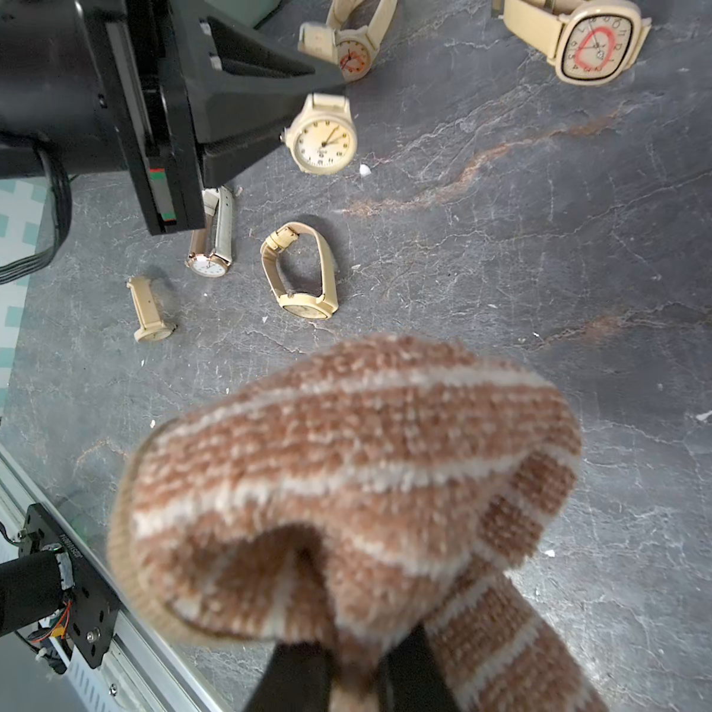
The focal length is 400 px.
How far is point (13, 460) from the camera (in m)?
0.541
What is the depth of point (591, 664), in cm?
19.6
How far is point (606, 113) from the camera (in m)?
0.211
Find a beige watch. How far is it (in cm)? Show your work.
Location: (317, 137)
Edge pixels: (296, 115), (354, 155)
Apparent size = sqrt((354 - 296)^2 + (155 - 115)^2) = 70 px
Real size: about 3.1 cm
Distance from the camera = focal length * real size / apparent size = 400 * 3.1 / 70 = 17.7 cm
